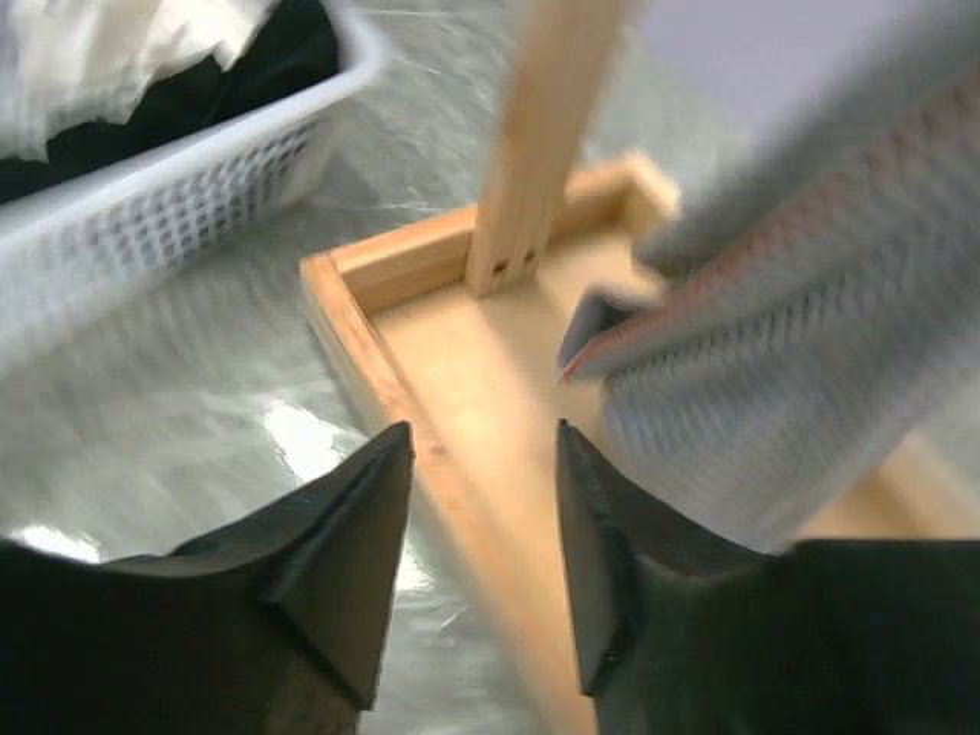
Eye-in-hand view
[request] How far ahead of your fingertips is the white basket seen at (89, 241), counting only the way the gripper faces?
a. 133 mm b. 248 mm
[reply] a. 133 mm
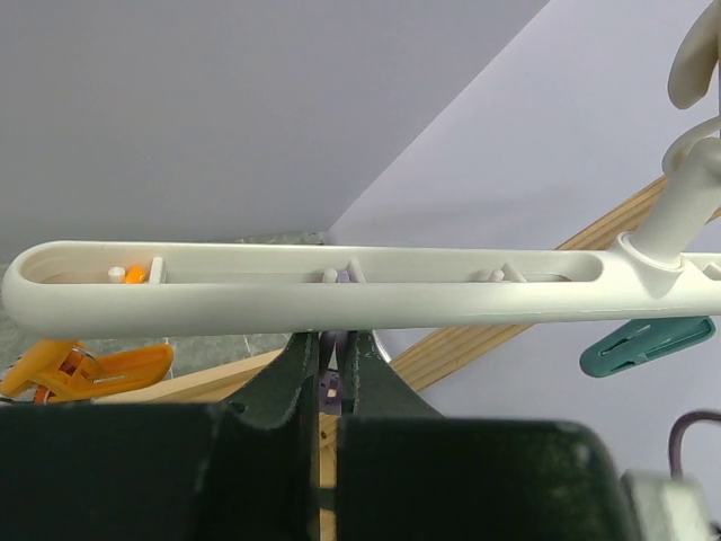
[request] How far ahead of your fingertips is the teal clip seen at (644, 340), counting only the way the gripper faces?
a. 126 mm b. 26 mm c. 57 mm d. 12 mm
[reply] b. 26 mm
